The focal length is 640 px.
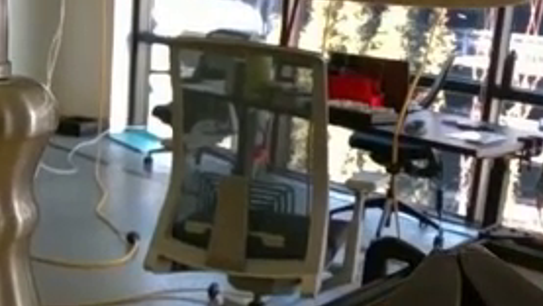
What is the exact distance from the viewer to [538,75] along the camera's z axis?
3.230 m

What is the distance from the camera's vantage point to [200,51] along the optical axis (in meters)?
2.035

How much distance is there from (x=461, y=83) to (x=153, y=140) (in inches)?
78.31

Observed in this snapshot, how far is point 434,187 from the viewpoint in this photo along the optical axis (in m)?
3.336

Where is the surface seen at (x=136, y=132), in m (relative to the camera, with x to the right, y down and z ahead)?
(-0.848, -0.132, 4.361)

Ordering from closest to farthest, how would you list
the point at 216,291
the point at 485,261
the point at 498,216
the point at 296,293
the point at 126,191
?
the point at 485,261 < the point at 296,293 < the point at 216,291 < the point at 498,216 < the point at 126,191

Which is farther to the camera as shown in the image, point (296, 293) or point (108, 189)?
point (108, 189)

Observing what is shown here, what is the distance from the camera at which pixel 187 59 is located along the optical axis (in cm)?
204.0

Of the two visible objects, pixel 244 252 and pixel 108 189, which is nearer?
pixel 244 252

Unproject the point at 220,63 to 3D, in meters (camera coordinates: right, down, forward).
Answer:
(-0.146, -0.273, 2.017)

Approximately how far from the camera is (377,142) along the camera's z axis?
225.7 cm

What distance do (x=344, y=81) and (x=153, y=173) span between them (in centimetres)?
181.6

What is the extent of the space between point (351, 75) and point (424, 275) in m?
2.598

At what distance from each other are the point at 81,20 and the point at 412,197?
234.0 cm

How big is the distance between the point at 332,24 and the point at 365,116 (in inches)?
66.16

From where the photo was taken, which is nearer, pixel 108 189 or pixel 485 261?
pixel 485 261

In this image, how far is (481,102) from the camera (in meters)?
3.391

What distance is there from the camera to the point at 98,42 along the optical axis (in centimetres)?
428.2

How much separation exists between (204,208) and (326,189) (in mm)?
361

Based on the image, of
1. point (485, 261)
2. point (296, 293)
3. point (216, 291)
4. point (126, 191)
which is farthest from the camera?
point (126, 191)

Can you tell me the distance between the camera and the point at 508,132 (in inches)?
92.45

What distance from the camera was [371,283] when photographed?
0.647 m

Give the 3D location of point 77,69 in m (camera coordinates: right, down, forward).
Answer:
(-1.189, -0.523, 4.309)
